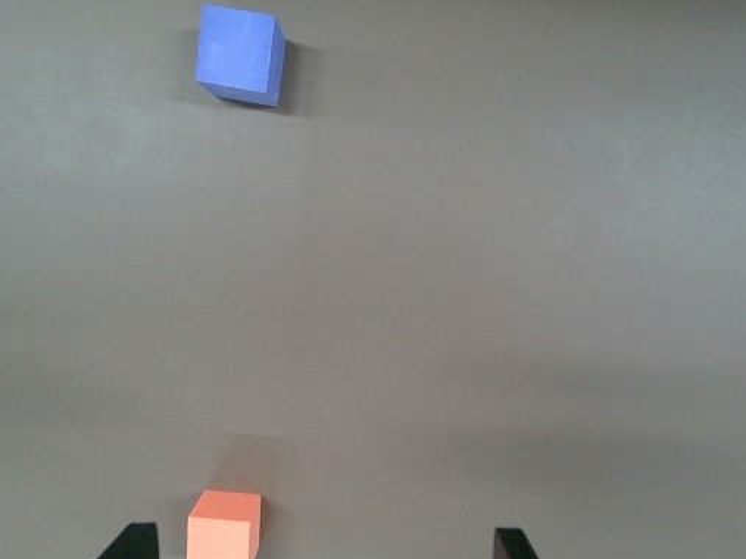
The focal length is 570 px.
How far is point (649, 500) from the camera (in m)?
0.605
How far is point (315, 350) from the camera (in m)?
0.572
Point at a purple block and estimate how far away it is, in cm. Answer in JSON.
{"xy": [240, 55], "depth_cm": 46.4}
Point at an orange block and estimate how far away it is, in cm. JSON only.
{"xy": [222, 534], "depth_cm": 54.9}
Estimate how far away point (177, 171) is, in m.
0.538
